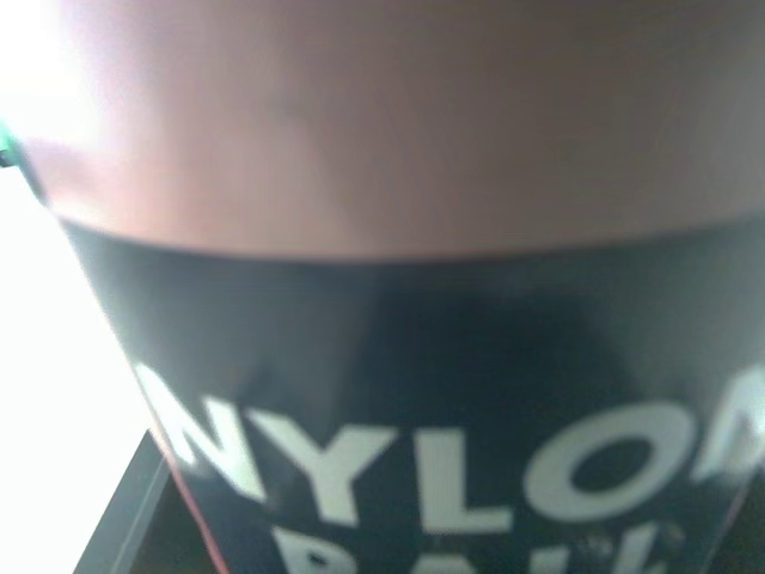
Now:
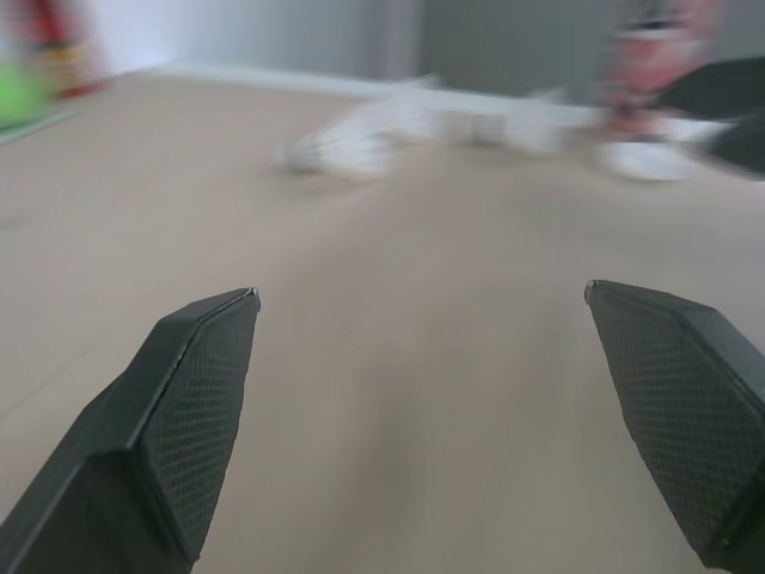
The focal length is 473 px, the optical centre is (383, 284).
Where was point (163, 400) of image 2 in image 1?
on the gripper
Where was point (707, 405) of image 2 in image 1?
on the gripper
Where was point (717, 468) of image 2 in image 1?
on the gripper
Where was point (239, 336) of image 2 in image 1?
on the gripper
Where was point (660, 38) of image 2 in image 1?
out of view
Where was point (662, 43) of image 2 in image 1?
out of view
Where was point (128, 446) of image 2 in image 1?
on the gripper
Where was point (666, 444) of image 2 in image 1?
on the gripper
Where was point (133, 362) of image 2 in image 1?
on the gripper
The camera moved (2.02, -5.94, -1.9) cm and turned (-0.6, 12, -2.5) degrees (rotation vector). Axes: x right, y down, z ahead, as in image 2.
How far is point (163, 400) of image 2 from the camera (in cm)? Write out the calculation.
Same point in image 1: it moves with the camera, so can't triangulate
Depth by eye ≈ 6.0 cm
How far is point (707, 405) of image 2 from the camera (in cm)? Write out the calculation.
Same point in image 1: it moves with the camera, so can't triangulate
Depth by eye ≈ 6.4 cm
